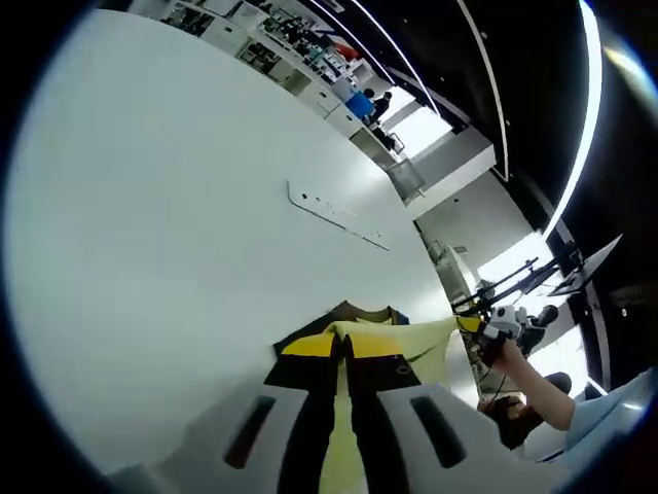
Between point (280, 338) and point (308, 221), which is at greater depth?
The farther one is point (308, 221).
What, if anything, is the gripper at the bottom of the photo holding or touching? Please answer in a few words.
A yellow and dark fabric item
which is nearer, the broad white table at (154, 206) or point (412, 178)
Going with the broad white table at (154, 206).
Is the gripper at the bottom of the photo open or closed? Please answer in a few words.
Closed, or very nearly so
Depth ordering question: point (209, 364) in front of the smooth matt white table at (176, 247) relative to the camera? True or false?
True.
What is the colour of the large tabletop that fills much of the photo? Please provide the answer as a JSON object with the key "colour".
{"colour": "white"}
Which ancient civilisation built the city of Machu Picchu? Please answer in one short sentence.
Machu Picchu was built by the Inca civilisation.
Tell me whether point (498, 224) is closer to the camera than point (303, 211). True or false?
False.
